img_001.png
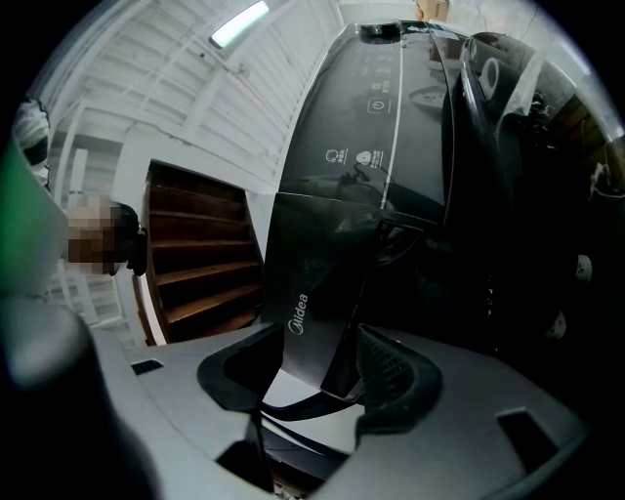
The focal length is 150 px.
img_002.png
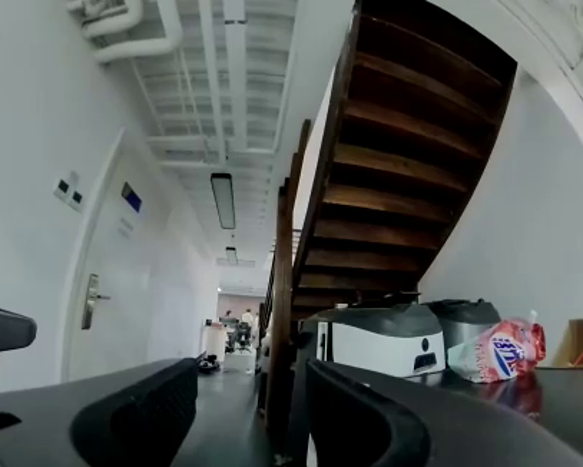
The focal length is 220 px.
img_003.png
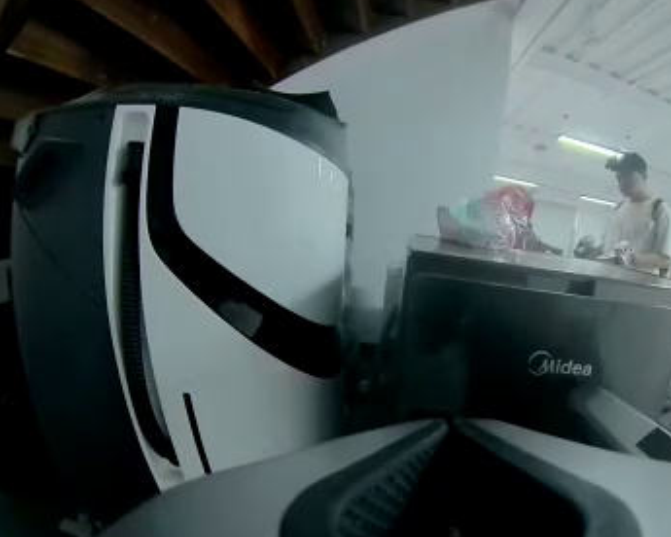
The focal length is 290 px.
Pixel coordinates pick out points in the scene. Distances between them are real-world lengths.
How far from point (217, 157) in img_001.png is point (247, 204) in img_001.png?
Roughly 0.78 m in a straight line.

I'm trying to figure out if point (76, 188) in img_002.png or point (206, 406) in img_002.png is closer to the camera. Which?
Point (76, 188) in img_002.png, I think.

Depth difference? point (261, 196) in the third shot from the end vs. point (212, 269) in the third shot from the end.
Point (261, 196) in the third shot from the end sits 0.66 m further back.

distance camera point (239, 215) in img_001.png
Depth: 1.99 m.

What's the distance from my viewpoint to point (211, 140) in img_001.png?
It's 1.25 m away.

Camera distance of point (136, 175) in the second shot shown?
About 1.51 m from the camera.

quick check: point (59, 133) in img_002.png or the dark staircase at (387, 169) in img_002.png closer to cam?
Point (59, 133) in img_002.png is closer.

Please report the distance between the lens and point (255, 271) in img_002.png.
Depth: 4.50 m.

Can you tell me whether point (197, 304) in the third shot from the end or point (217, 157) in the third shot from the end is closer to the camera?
That's point (197, 304) in the third shot from the end.

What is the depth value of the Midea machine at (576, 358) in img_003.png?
Maybe 0.12 m.

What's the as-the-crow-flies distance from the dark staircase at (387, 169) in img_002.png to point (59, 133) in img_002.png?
I'd say 1.99 m.

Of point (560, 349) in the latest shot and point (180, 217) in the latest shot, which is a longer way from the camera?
point (180, 217) in the latest shot

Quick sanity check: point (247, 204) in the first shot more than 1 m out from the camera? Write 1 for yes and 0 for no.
1

